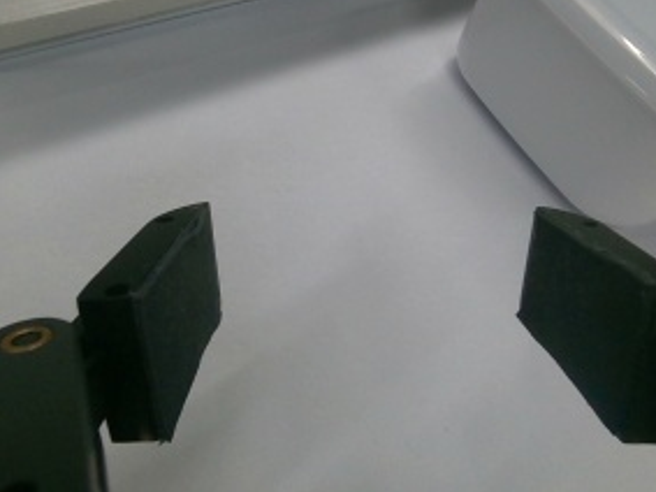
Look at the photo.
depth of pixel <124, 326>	2.9 inches
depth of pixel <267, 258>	6.5 inches
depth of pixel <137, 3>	7.8 inches
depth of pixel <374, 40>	9.3 inches
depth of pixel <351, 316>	6.3 inches
